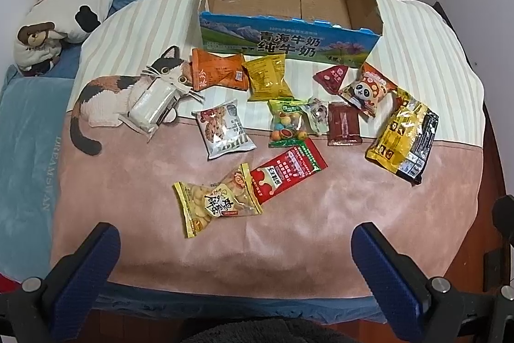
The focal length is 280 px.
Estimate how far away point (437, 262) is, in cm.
41.2
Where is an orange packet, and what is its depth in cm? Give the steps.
Location: (210, 68)
Edge pixels: (191, 69), (242, 69)
Apparent span = 242 - 191 = 51 px
True span: about 9.2 cm
Depth = focal length * true span / apparent span = 280 * 9.2 / 51 = 50.5 cm
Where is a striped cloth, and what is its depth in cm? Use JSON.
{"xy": [417, 52], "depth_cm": 54.4}
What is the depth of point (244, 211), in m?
0.443
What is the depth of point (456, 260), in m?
1.210
